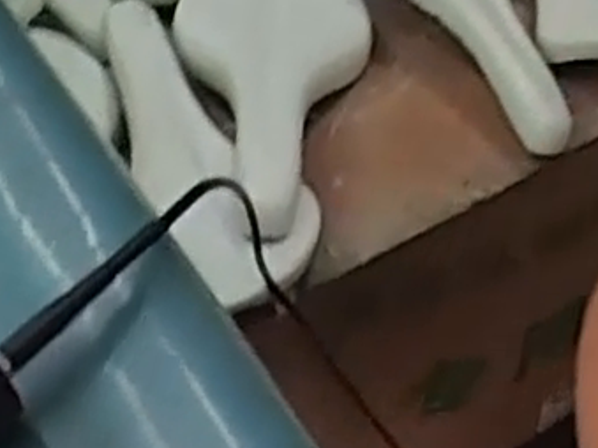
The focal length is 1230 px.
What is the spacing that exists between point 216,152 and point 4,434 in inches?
14.11

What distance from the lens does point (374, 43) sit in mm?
926

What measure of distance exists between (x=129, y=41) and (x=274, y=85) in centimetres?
10.7

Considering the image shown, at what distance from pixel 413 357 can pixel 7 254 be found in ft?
1.210

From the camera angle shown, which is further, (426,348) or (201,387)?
(426,348)

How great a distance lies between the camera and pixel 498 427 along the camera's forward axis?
119.0 cm

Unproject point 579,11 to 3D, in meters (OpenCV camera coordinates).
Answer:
(0.204, -0.155, 0.881)

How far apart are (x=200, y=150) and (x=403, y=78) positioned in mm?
169

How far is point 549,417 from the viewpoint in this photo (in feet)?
3.991

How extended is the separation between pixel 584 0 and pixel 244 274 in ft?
1.108

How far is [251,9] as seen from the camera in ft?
2.944

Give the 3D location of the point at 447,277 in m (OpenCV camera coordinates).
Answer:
(0.110, 0.040, 0.914)

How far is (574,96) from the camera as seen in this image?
87.4cm

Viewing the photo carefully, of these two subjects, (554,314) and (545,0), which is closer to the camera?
(545,0)

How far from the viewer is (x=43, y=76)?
66.0cm

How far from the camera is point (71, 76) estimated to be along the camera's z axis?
86.5 centimetres

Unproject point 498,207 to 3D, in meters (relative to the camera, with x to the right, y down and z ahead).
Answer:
(0.140, -0.012, 0.858)

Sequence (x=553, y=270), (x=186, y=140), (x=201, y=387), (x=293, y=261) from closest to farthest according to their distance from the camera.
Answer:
1. (x=201, y=387)
2. (x=293, y=261)
3. (x=186, y=140)
4. (x=553, y=270)

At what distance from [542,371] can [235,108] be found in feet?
1.340

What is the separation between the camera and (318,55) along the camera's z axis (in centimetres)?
90.3

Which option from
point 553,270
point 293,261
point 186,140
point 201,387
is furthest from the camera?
point 553,270

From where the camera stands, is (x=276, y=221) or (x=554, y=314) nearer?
(x=276, y=221)

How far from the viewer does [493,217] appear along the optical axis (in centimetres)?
86.7
